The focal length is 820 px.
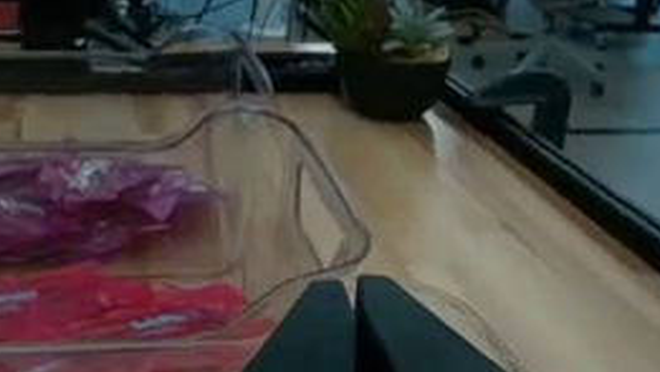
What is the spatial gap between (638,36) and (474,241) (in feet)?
16.706

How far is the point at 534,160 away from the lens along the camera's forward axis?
64.8 centimetres

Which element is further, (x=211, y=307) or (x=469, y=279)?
(x=469, y=279)

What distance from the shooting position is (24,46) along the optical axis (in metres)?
0.702

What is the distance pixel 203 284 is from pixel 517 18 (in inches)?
183.44

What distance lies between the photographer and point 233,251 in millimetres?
470

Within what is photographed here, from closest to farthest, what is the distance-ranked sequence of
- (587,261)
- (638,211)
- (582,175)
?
(587,261)
(638,211)
(582,175)

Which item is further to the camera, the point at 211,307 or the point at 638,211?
the point at 638,211

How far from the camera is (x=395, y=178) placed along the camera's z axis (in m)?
0.609

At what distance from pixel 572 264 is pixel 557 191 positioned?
11.2 cm

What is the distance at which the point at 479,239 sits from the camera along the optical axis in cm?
53.1

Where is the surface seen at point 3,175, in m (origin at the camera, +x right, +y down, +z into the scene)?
(-0.188, -0.006, 0.461)

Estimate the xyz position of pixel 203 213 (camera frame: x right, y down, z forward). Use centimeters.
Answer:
(-7.6, 1.7, 49.0)

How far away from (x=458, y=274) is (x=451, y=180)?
141 mm

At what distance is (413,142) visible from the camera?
68.2 centimetres

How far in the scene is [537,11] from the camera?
4.667 metres

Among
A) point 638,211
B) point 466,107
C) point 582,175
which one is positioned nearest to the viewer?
point 638,211

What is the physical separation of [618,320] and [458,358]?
408 millimetres

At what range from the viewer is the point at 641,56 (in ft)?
15.643

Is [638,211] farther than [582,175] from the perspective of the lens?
No

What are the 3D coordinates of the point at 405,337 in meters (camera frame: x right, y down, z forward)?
(0.008, 0.016, 0.087)

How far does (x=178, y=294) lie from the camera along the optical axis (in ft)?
1.271

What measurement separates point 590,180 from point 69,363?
16.76 inches
